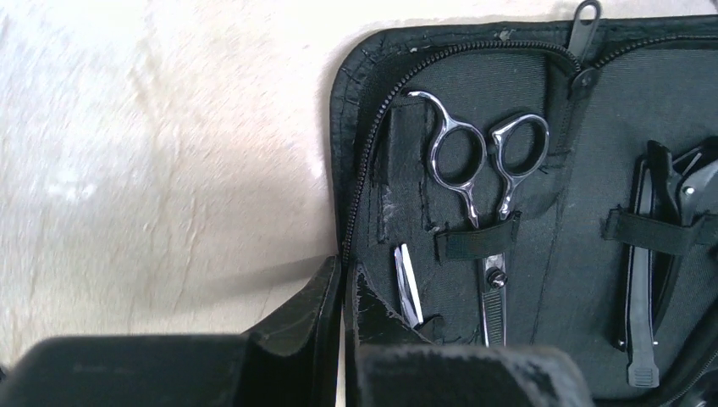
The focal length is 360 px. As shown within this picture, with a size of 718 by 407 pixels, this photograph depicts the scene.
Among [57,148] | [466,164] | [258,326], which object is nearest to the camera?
[258,326]

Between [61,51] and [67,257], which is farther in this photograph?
[67,257]

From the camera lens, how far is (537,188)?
0.522 feet

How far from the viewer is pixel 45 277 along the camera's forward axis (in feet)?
0.390

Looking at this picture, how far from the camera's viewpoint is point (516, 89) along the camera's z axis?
0.456 ft

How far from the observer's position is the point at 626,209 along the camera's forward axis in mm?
172

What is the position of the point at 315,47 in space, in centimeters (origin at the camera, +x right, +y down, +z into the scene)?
(-1.6, -5.1, 11.6)

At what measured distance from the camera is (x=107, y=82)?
0.336 feet

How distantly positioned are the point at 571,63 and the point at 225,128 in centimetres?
12.8

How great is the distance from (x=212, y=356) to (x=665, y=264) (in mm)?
225

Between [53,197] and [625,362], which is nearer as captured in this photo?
[53,197]

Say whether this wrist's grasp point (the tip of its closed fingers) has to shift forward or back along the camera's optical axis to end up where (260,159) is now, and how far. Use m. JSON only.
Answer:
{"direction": "back", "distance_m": 0.023}

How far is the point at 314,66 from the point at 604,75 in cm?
11.6

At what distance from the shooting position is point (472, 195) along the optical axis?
0.151 meters

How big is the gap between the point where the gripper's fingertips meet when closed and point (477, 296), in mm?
71

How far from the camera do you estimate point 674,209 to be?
0.539 feet

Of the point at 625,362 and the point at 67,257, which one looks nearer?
the point at 67,257

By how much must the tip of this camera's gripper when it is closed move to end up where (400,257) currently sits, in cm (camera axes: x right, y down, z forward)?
(2.3, -0.3, 0.7)

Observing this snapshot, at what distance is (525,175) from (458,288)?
0.060 meters

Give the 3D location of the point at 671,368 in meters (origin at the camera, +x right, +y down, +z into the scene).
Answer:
(0.184, 0.097, 0.216)

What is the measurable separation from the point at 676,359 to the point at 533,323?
102 millimetres

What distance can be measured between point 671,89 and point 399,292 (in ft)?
0.473

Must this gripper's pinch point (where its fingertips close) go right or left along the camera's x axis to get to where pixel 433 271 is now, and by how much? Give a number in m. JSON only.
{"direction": "right", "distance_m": 0.039}

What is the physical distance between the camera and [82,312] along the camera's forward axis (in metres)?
0.127

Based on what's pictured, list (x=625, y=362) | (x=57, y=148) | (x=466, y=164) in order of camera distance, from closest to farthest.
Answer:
(x=57, y=148)
(x=466, y=164)
(x=625, y=362)

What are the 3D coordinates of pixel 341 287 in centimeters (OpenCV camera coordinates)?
(-0.8, 2.7, 12.4)

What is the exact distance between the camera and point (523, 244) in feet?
0.559
